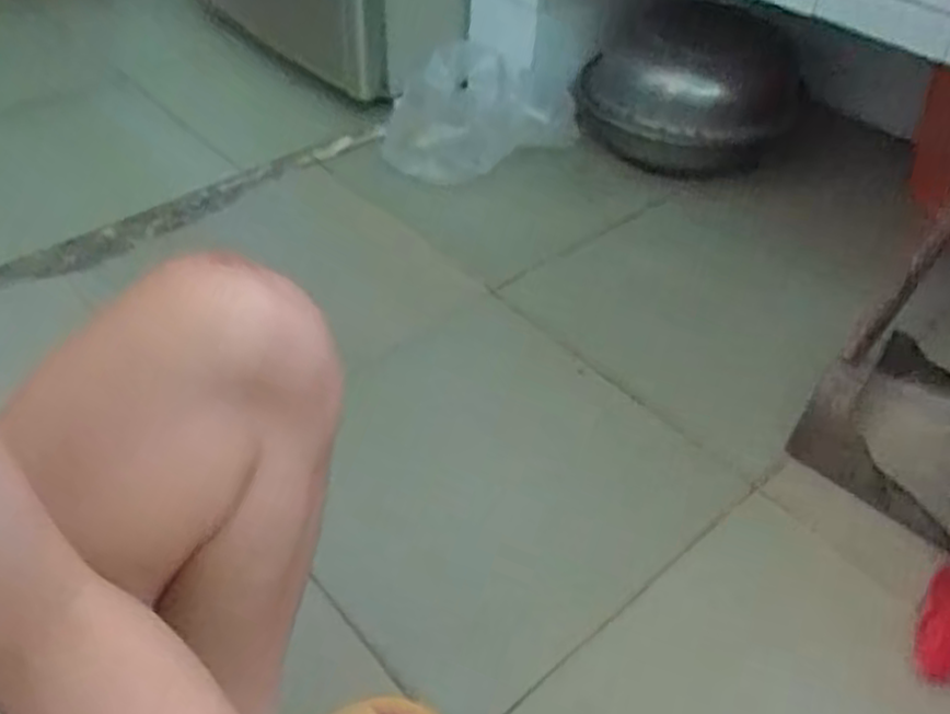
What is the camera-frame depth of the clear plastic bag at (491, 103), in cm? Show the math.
Opposite edges: (385, 129), (578, 130)
Actual size across the view ~ 27.9 cm
Size in pixels = sqrt((578 - 385)**2 + (130 - 129)**2) = 193 px
Focal length ~ 800 px
Distance = focal length * actual size / size in pixels = 800 * 27.9 / 193 = 115.6 cm
